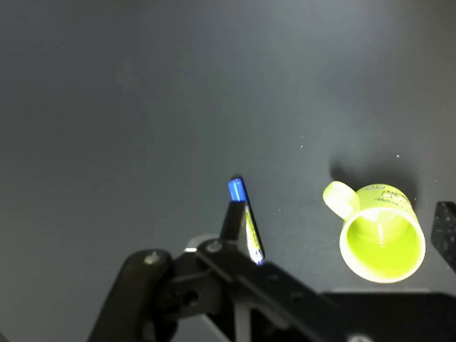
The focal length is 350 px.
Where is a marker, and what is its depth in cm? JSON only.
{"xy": [235, 184], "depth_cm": 47.9}
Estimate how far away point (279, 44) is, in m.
0.434
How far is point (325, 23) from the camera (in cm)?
41.5
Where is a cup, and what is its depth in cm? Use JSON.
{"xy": [381, 243], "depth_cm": 44.8}
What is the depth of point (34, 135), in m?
0.556
